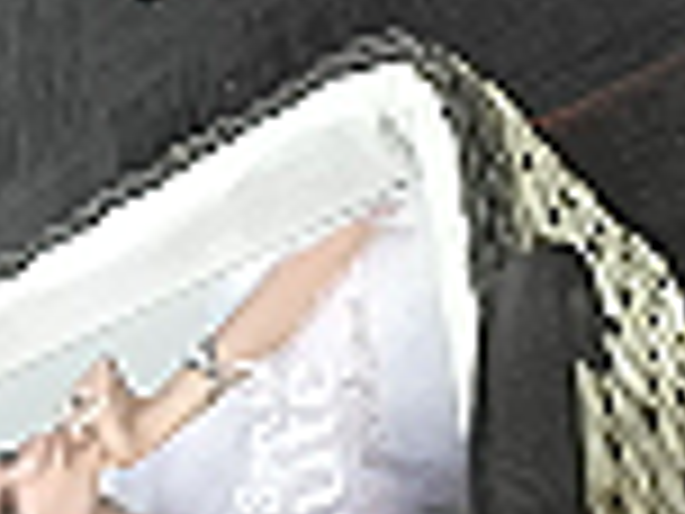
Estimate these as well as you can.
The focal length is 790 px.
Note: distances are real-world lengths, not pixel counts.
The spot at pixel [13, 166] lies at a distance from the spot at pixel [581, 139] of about 107.8 cm.
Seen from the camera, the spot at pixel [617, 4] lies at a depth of 82.4 cm.
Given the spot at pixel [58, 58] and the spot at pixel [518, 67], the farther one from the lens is the spot at pixel [58, 58].
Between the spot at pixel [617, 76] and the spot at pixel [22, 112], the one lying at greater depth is the spot at pixel [22, 112].
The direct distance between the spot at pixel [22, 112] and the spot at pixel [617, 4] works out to 110.7 cm.
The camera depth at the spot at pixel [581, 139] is 82.2 cm.
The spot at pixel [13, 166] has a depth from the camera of 147.6 cm.
